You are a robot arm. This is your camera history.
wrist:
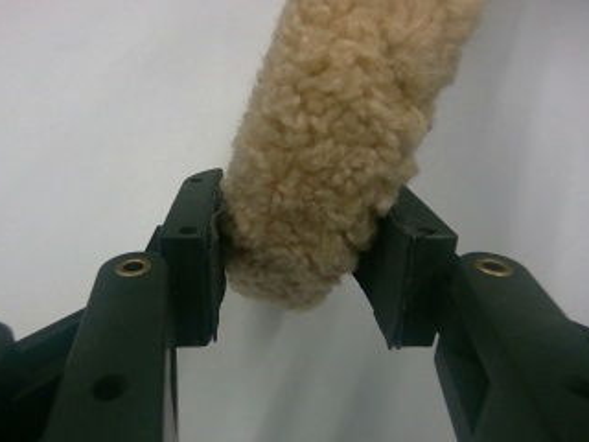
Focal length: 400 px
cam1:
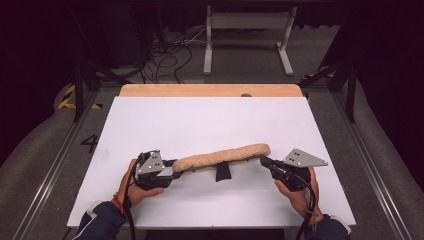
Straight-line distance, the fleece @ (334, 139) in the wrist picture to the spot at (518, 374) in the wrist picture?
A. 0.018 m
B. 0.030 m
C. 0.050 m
C
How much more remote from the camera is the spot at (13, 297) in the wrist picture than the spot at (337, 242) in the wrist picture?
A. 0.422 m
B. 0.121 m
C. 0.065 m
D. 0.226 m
C
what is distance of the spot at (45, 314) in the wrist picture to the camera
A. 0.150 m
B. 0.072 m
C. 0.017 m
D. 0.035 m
A
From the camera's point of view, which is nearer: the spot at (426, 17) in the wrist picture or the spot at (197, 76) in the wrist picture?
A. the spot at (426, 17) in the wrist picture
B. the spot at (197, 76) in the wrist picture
A
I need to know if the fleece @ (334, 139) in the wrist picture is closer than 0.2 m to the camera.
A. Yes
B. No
A
